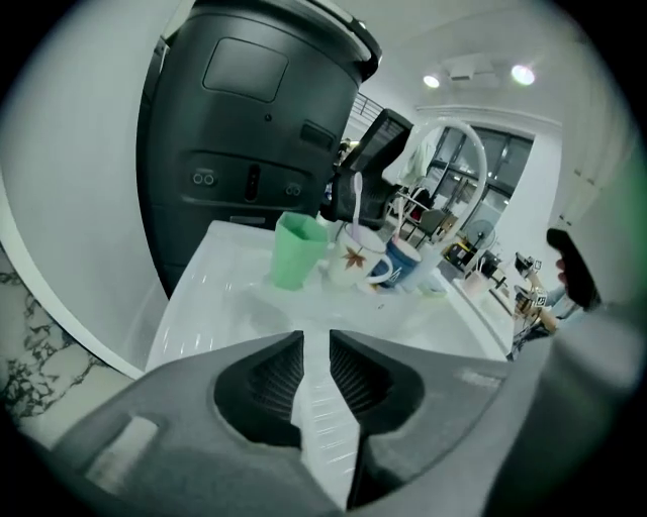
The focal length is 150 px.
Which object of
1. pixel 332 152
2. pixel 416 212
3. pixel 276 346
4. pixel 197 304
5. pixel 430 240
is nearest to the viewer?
pixel 276 346

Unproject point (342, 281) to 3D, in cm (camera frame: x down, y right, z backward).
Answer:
(4.3, 3.8, -25.4)

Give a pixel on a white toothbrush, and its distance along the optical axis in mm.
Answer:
(357, 197), 241 mm

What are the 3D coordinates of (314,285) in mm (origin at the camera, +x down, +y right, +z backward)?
(48, -8, -248)

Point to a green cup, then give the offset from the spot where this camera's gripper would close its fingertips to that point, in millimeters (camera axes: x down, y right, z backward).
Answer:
(299, 250), offset (-59, -30, -58)

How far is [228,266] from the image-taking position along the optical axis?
197 mm

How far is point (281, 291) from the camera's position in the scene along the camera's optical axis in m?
0.215

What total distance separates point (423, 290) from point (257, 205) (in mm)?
500

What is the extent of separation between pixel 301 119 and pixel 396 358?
45.4 cm

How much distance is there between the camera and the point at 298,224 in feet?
0.696

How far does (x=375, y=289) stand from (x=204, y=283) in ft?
0.968

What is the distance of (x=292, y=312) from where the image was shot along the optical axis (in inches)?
8.65

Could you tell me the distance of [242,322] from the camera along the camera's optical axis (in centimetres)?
15.7

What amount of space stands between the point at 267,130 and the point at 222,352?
1.318 feet

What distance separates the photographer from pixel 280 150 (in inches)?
12.75

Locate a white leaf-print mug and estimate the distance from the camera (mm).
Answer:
(354, 252), 213 mm

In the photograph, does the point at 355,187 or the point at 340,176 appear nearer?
the point at 355,187

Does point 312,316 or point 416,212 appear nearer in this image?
point 312,316

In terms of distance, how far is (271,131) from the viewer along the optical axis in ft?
0.929

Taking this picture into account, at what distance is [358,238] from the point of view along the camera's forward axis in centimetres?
24.7
